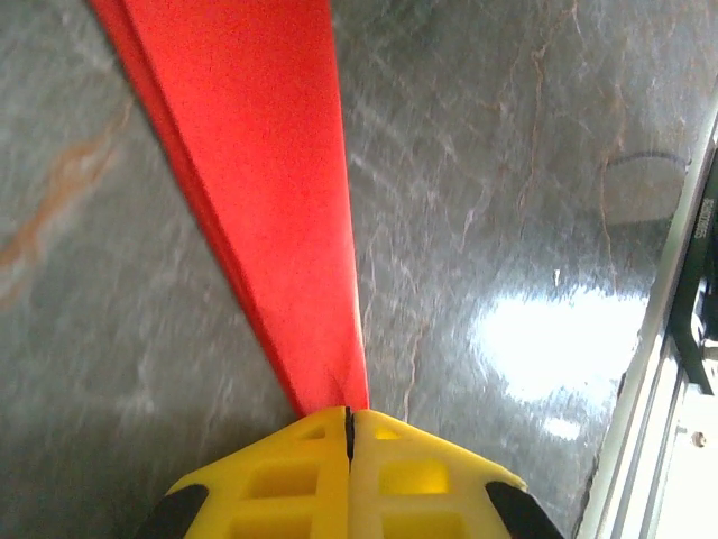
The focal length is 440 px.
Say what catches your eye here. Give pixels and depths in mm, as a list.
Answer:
- red strip (269,168): 88 mm

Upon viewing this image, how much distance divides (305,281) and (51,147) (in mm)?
49

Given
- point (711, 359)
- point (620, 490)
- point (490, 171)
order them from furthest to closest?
point (711, 359), point (620, 490), point (490, 171)

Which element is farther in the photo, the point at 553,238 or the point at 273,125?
the point at 553,238

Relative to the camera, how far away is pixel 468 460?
0.069 metres

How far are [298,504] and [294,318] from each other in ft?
0.124

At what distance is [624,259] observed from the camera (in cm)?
21.1

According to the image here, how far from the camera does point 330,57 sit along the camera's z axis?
98mm

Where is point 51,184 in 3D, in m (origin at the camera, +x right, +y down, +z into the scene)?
(-0.045, -0.013, 0.065)

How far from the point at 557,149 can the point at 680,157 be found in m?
0.176

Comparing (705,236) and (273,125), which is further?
(705,236)

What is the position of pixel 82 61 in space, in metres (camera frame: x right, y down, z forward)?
(-0.042, -0.033, 0.068)

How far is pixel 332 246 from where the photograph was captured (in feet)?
0.317

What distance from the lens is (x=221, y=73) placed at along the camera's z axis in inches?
3.22

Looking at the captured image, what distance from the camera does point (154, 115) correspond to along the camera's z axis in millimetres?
75

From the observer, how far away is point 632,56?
23.4cm

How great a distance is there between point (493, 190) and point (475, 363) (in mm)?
55

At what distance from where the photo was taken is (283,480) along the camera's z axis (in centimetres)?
7.2
